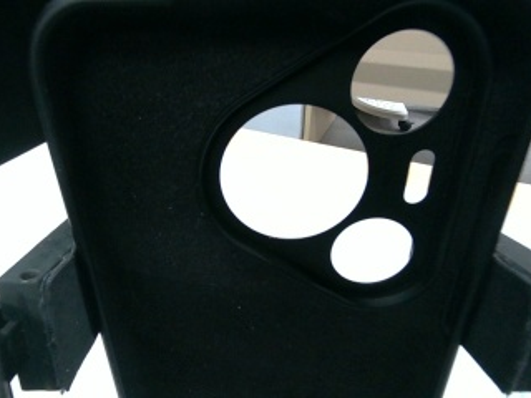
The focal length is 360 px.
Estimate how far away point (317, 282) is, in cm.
7.5
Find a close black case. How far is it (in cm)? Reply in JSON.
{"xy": [236, 319], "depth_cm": 7.8}
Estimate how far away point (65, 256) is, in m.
0.072
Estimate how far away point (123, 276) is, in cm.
7.5
